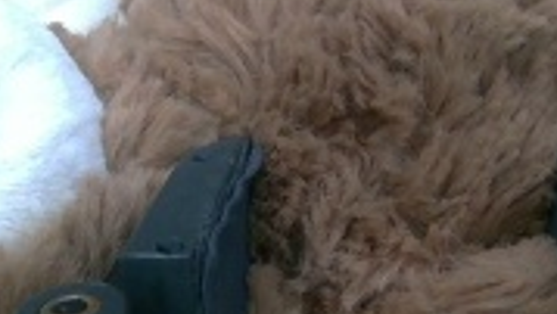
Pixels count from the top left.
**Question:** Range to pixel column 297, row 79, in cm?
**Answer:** Somewhere near 11.0 cm.

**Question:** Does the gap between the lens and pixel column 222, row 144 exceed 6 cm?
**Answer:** Yes

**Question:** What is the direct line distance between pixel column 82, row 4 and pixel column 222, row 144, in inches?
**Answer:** Somewhere around 5.2 in.

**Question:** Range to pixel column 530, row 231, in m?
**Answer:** Pixel column 530, row 231 sits about 0.112 m away.

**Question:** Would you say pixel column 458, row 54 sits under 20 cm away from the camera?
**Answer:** Yes

